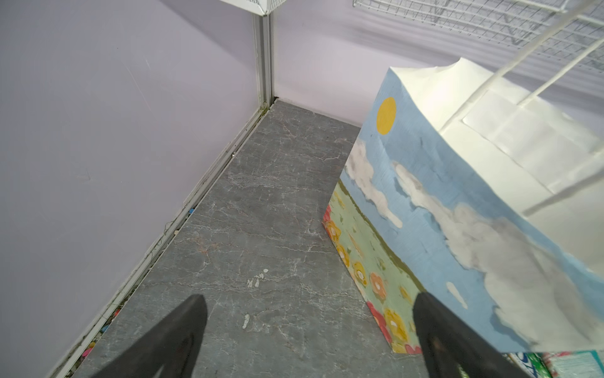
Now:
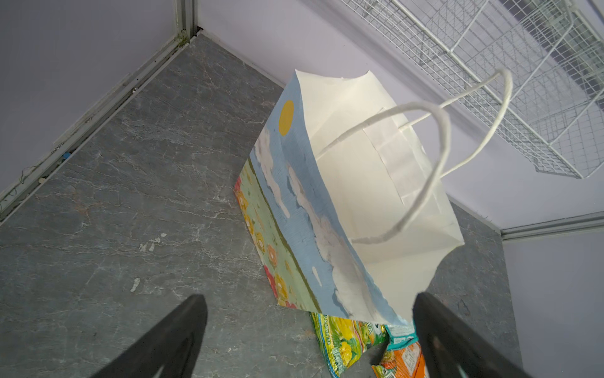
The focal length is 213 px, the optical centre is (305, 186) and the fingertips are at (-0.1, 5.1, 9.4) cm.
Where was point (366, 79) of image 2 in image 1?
[460, 65]
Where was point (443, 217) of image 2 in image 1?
out of view
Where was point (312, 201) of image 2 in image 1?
[437, 192]
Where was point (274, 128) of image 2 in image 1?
[371, 133]
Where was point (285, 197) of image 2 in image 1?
[393, 204]
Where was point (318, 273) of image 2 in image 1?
[459, 290]
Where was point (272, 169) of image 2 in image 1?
[372, 178]
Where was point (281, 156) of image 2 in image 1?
[383, 158]
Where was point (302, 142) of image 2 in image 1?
[416, 125]
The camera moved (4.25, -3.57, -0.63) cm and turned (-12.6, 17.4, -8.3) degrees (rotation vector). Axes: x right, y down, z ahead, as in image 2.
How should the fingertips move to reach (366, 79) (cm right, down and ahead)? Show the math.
Match in image 1: (460, 65)
Lens distortion: small
Without the rotation = (460, 65) rotated by (12.6, -17.4, 8.3) degrees = (408, 43)
Shift in x = 408 − 366 = 42 px
Pixels from centre = 408 − 305 = 103 px
Depth = (focal length × move right − pixels from centre × move ahead) ÷ shift = (213 × 4.25 − 103 × (-0.63)) ÷ 42 = (905.25 − (-64.89)) ÷ 42 = 970.14 ÷ 42 = 23.1 cm
Right of the camera ≈ 6.5 cm
Down from the camera ≈ -10.8 cm
From the fingertips = (right, down, depth) − fingertips = (6.5, -10.8, 23.1) − (-0.1, 5.1, 9.4) = (6.6, -15.9, 13.7) cm
If I closed now, would that point be between the fingertips? no
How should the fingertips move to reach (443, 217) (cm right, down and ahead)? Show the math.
Match in image 1: out of view, so can't triangulate
Depth by eye ≈ 22.7 cm
Right of the camera ≈ 14.7 cm
Down from the camera ≈ 3.1 cm
From the fingertips = (right, down, depth) − fingertips = (14.7, 3.1, 22.7) − (-0.1, 5.1, 9.4) = (14.8, -2.0, 13.3) cm
If I closed now, would that point be between the fingertips? no
